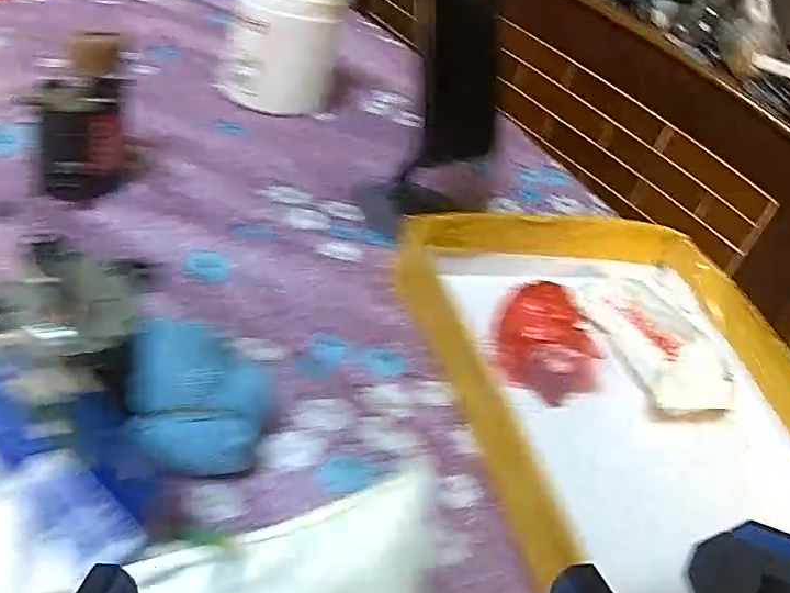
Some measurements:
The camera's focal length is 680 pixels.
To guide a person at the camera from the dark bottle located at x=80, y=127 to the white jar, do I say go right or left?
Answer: right
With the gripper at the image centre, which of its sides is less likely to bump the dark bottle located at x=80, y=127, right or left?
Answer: right
